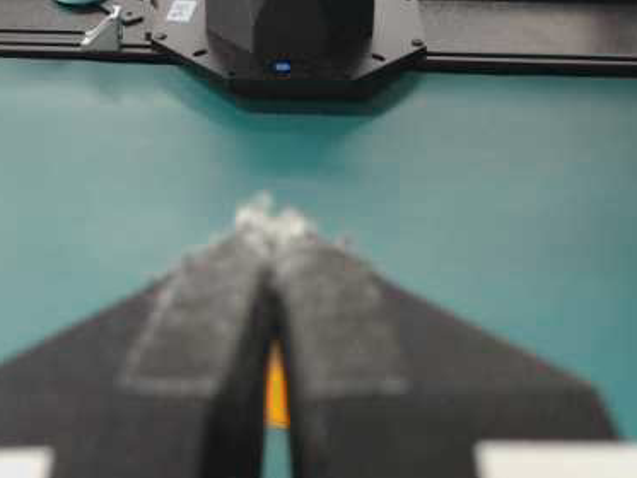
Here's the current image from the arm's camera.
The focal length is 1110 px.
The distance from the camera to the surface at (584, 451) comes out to 8 centimeters.
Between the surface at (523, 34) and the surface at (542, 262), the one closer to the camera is the surface at (542, 262).
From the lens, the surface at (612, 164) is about 63 centimeters away.
